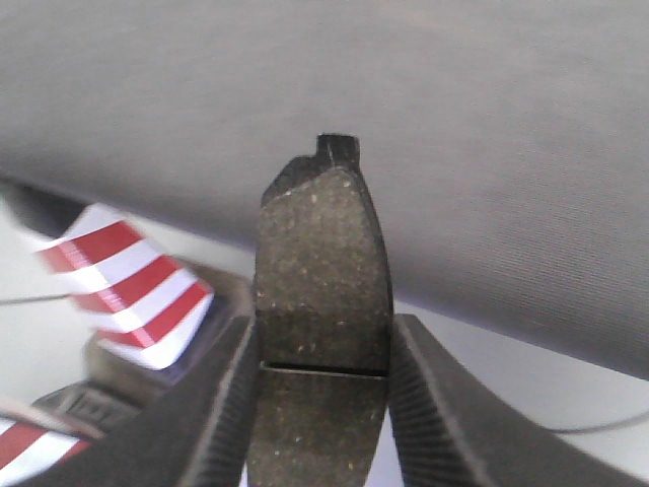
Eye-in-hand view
Which is nearest the camera out of the spot at pixel <85, 171> and the spot at pixel <571, 276>? Answer in a sentence.
Looking at the spot at pixel <85, 171> and the spot at pixel <571, 276>, the camera sits closer to the spot at pixel <571, 276>.
Which sits closer to the camera, the spot at pixel <449, 303> or the spot at pixel <61, 453>, in this frame? Answer in a sentence.
Between the spot at pixel <61, 453> and the spot at pixel <449, 303>, the nearer to the camera turns out to be the spot at pixel <449, 303>.
Depth of the spot at pixel <230, 113> from the viewer? Answer in a sentence.
The spot at pixel <230, 113> has a depth from the camera of 49.6cm.
